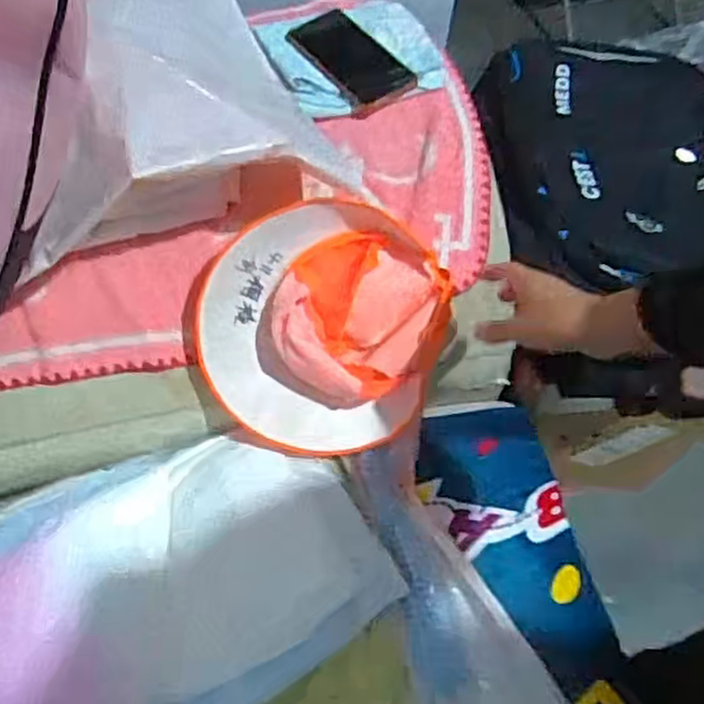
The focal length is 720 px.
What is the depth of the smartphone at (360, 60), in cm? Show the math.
Edges: (311, 17), (393, 100)
Physical size parallel to the image plane ≈ 13.4 cm
Size in pixels = √((393 − 311)² + (100 − 17)²) = 117 px
Depth = focal length × physical size ÷ size in pixels = 720 × 13.4 ÷ 117 = 82.5 cm
